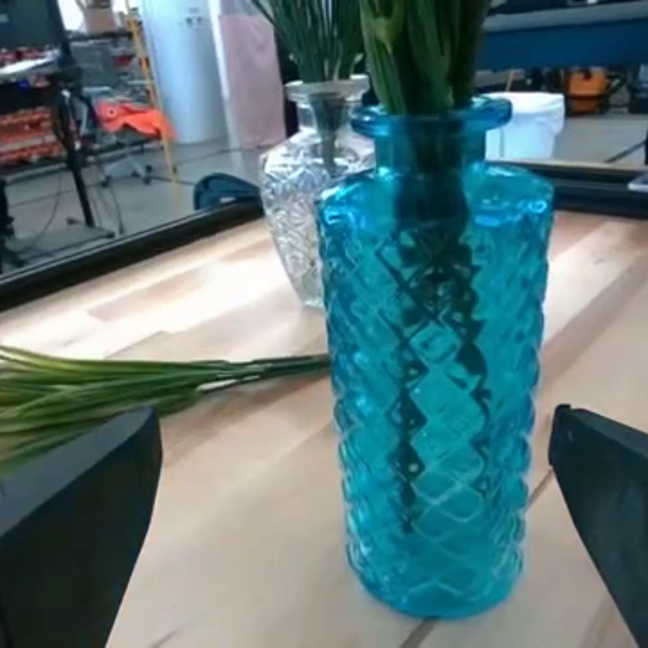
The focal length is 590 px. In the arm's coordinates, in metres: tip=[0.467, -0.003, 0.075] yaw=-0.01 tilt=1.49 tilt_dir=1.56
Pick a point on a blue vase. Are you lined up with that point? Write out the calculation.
Blue vase: pixel (436, 222)
Where the gripper would land if lowered straight down: below the picture
Error right in the picture ≈ 0.016 m
Error up in the picture ≈ 0.020 m
Picture right, in the arm's axes = (cos(yaw), sin(yaw)) = (cos(-0.01), sin(-0.01)) = (1.000, -0.010)
Picture up, in the arm's axes = (-sin(yaw), cos(yaw)) = (0.010, 1.000)
Move = error right * picture right + error up * picture up = 0.016 * (1.000, -0.010) + 0.020 * (0.010, 1.000) = (0.016, 0.020) m
Goal = tip + move = (0.467, -0.003) + (0.016, 0.020) = (0.483, 0.017) m
Distance to move = sqrt(0.016^2 + 0.020^2) = 0.026 m
Lined up (within 0.02 m)? 0.026 >= 0.02, so no
